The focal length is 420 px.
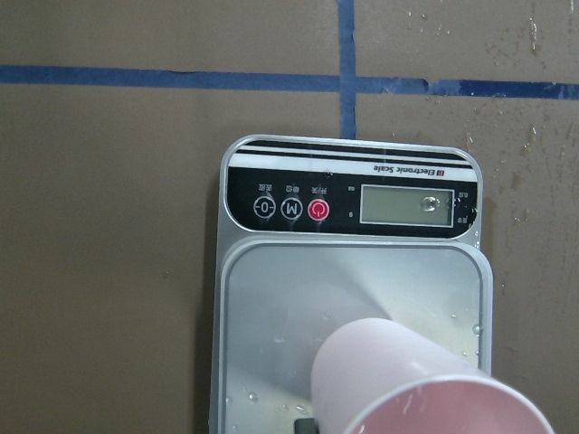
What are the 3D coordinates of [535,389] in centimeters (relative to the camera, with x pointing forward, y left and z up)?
(26.9, -15.7, -10.9)

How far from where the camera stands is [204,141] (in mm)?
240

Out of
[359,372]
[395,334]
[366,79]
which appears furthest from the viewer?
[366,79]

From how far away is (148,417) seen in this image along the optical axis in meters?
0.24

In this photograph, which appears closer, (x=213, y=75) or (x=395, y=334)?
(x=395, y=334)

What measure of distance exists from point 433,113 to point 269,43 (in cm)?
10.8

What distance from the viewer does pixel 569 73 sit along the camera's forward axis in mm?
270

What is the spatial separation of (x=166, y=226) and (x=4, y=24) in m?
0.14

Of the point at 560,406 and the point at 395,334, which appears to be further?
the point at 560,406

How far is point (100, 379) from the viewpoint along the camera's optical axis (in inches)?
9.18

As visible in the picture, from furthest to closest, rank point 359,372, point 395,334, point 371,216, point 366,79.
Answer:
1. point 366,79
2. point 371,216
3. point 395,334
4. point 359,372

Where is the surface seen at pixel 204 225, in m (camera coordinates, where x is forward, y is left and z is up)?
(0.240, 0.049, -0.004)

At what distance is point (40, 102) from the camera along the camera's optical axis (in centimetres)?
22.8

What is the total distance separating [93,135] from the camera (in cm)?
23.1

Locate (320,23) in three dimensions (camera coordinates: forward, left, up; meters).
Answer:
(0.248, -0.018, 0.115)

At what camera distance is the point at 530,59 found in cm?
26.6

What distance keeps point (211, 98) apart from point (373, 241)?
0.12m

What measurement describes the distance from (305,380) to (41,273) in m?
0.15

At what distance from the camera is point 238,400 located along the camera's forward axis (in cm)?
20.8

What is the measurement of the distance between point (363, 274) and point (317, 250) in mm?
27

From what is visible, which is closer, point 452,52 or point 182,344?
point 182,344

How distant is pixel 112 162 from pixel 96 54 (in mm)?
60

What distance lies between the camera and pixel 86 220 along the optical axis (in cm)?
23.1
